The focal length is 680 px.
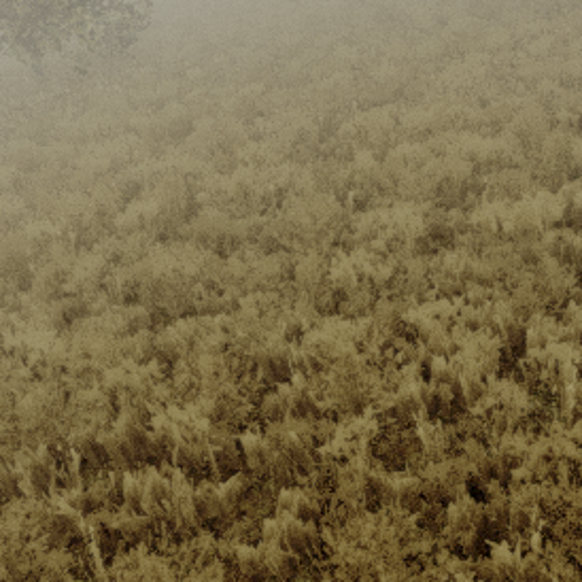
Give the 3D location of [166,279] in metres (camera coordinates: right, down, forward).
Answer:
(-1.26, -0.14, 6.88)

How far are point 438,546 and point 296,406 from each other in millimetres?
1622

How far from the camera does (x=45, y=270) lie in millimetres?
7400

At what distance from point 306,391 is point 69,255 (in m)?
3.68

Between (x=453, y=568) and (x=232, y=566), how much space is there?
138 centimetres

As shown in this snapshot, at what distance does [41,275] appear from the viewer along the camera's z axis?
24.6 ft

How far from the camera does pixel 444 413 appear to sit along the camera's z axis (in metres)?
5.02

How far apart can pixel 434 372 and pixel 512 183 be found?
3.24 metres

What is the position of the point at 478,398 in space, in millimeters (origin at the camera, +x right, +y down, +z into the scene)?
(1302, 725, 4819)

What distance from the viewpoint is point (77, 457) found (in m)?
4.87

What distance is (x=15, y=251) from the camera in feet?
25.8

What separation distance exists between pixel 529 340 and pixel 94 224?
5.88m

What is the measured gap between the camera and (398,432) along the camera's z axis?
4.88 m

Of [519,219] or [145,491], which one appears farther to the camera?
[519,219]

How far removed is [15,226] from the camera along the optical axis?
959 centimetres

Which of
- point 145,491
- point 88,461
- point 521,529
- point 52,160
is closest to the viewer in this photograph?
point 521,529

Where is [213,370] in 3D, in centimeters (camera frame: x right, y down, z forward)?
(-57, 56, 499)

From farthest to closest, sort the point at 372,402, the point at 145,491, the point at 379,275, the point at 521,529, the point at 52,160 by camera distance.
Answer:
1. the point at 52,160
2. the point at 379,275
3. the point at 372,402
4. the point at 145,491
5. the point at 521,529

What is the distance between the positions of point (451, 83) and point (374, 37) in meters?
4.78

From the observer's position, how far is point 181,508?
4.49m

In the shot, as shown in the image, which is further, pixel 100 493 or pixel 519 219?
pixel 519 219

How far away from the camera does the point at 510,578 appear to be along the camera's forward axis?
3683 mm

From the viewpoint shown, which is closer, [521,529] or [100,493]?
[521,529]
